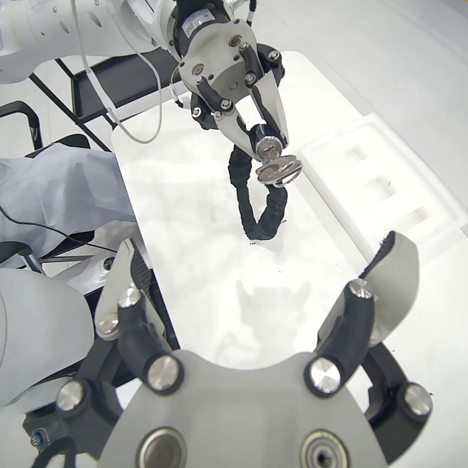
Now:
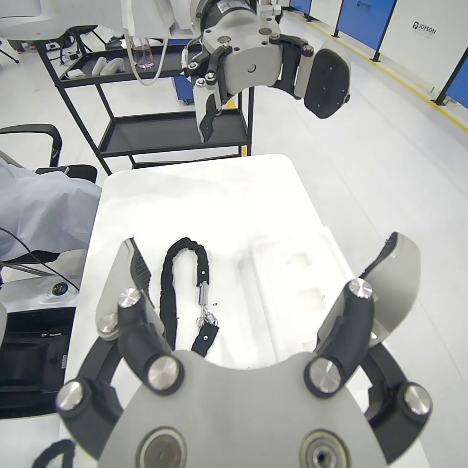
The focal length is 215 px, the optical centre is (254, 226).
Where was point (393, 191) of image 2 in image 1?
[397, 76]
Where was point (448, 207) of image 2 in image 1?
[455, 80]
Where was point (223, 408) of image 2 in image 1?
on the gripper
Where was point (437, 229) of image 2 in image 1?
[448, 106]
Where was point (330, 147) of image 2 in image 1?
[317, 42]
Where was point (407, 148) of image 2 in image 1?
[400, 23]
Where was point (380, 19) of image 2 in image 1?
out of view
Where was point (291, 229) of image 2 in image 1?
[332, 128]
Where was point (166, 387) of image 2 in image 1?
on the gripper
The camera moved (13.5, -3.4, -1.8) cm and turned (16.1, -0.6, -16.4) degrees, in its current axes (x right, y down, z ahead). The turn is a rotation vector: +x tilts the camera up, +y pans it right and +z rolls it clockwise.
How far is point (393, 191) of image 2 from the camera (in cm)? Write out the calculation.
Same point in image 1: (397, 76)
Lens distortion: too large to triangulate
Depth ≈ 152.0 cm
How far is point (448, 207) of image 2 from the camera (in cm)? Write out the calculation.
Same point in image 1: (455, 80)
Lens distortion: too large to triangulate
Depth ≈ 146.3 cm
